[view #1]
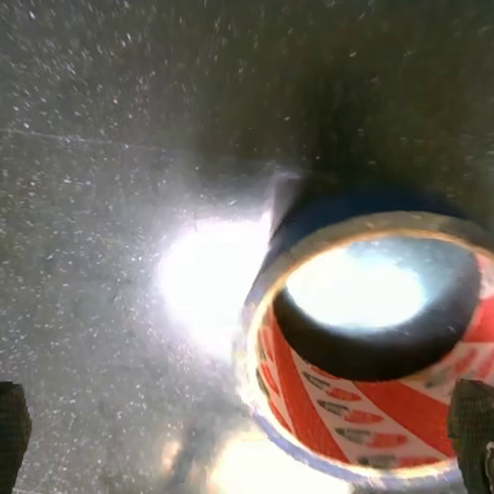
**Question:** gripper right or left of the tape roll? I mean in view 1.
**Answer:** left

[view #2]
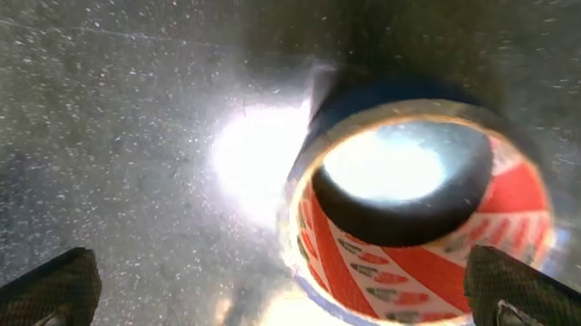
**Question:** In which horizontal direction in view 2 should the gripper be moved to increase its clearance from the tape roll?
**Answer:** left

